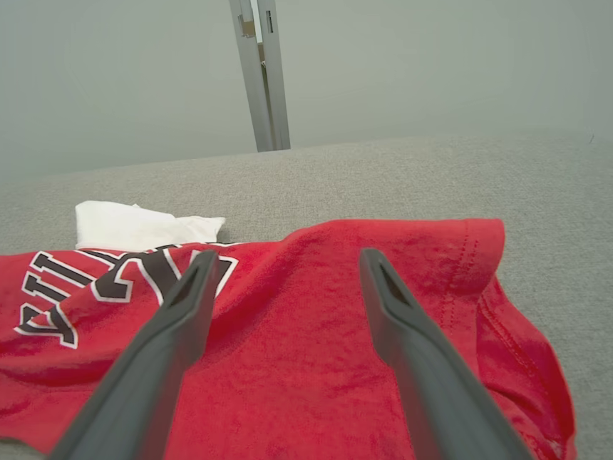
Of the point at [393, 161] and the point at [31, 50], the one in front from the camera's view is the point at [393, 161].
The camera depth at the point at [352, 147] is 442 millimetres.
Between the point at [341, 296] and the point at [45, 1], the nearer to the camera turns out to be the point at [341, 296].
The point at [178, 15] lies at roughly 610 millimetres from the camera.
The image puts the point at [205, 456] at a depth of 158 millimetres.
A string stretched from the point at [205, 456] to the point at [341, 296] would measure 99 millimetres.
